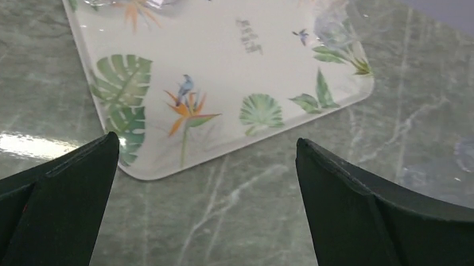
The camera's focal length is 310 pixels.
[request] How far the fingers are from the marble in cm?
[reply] Around 27 centimeters to the marble.
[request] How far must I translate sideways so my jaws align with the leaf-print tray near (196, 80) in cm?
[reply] Maybe 3 centimeters left.
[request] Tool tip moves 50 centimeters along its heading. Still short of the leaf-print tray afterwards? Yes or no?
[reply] No
